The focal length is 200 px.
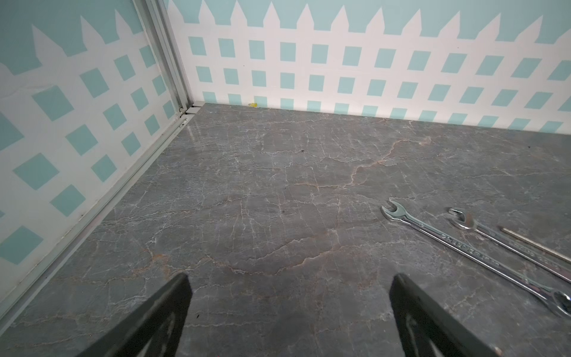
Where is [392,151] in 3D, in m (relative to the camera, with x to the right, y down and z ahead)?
(0.167, -0.031, 0.321)

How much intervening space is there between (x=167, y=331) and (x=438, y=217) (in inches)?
10.91

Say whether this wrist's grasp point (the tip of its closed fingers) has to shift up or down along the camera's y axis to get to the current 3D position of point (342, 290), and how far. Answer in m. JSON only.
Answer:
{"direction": "down", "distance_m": 0.050}

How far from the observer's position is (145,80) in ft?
1.21

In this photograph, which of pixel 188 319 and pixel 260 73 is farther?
pixel 260 73

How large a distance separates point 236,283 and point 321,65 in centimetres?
37.2

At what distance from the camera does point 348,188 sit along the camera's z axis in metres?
0.27

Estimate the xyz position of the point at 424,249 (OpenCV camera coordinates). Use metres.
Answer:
(0.143, 0.076, 0.210)

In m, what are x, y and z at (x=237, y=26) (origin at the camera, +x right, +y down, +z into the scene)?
(-0.095, -0.251, 0.364)

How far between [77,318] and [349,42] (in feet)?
1.57

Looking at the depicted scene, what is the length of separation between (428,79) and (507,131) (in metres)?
0.17

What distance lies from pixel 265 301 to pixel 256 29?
0.40 meters

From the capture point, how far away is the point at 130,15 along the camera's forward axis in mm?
327

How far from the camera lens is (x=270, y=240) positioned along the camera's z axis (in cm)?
21.4

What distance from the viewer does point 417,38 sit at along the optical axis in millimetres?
342

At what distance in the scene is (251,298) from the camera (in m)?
0.18

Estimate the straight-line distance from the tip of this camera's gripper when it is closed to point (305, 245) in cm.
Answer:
12.1

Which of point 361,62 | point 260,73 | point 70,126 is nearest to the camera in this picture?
point 70,126

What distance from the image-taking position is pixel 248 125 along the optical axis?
1.203 ft

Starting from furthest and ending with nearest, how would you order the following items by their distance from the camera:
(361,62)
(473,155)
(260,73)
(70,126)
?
(260,73), (361,62), (473,155), (70,126)

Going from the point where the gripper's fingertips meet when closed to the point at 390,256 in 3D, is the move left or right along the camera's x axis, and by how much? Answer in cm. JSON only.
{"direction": "right", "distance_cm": 10.6}

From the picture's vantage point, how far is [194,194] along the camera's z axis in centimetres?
25.6

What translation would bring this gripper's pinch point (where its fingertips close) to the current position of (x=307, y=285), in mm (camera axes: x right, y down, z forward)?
(18, 47, 91)

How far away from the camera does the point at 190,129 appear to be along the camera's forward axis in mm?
356

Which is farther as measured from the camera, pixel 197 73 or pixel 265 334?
pixel 197 73

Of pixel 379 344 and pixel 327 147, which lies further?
pixel 327 147

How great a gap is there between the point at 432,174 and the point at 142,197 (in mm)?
394
